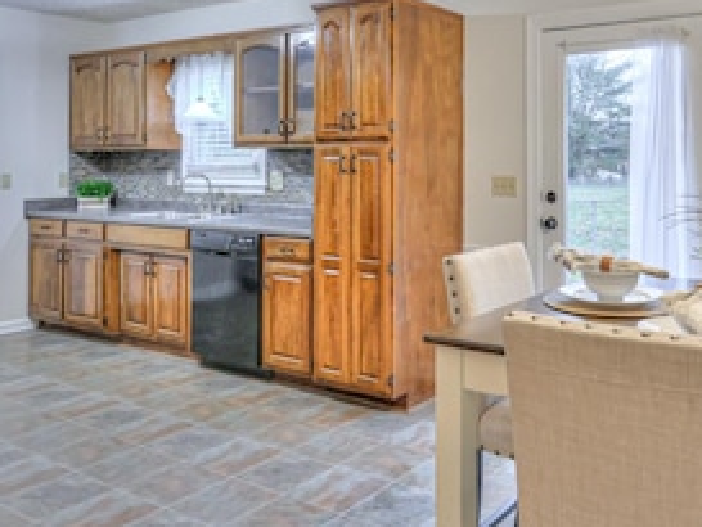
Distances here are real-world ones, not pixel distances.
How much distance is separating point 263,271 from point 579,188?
1916mm

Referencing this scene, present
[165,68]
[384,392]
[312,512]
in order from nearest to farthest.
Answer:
1. [312,512]
2. [384,392]
3. [165,68]

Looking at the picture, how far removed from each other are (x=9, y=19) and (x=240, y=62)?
2.04 m

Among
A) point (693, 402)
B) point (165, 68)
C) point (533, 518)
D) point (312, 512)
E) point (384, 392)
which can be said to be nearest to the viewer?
point (693, 402)

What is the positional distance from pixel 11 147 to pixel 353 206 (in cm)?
327

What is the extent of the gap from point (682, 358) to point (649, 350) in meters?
0.06

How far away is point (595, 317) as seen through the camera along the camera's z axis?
6.12 ft

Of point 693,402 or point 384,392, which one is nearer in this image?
point 693,402

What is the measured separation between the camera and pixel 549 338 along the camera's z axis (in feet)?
4.41

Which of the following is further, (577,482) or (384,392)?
(384,392)

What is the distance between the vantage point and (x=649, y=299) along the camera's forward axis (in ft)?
6.36

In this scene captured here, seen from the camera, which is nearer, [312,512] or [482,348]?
[482,348]

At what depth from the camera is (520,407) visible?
1.44m

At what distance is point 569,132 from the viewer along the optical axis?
3692 mm

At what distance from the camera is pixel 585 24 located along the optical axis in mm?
3519

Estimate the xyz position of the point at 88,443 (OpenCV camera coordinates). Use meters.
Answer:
(-1.15, 0.78, 3.74)

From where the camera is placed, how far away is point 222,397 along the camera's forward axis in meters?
4.32

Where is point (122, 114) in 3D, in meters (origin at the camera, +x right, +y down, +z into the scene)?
(-1.71, -1.18, 5.80)

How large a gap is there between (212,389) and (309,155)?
1.60 m

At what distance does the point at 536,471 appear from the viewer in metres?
1.45

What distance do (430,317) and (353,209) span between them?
2.43 ft

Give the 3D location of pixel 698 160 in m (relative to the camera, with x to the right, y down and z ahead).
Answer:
(1.68, -0.49, 3.24)

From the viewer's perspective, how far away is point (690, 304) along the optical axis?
150 cm
